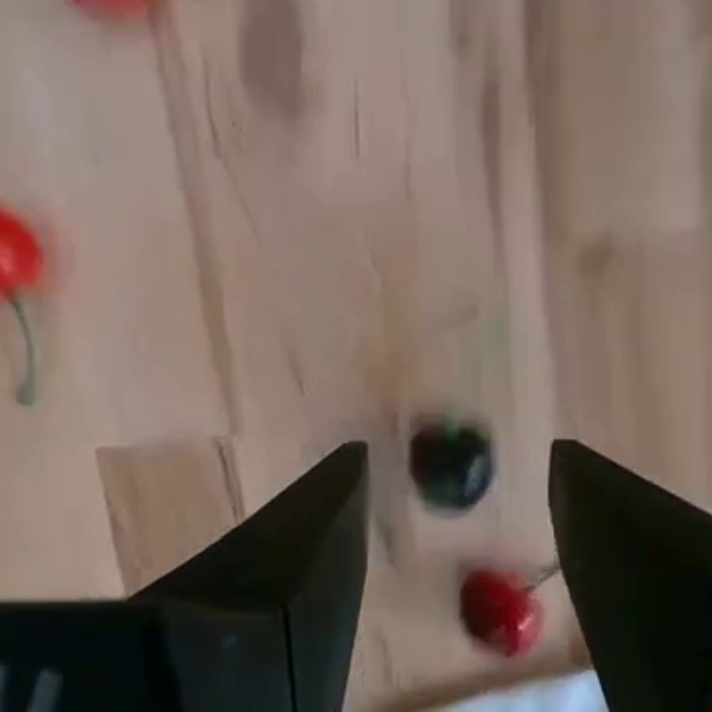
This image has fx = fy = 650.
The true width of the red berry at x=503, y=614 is 0.9 in.
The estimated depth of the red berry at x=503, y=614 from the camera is 7.0 in.
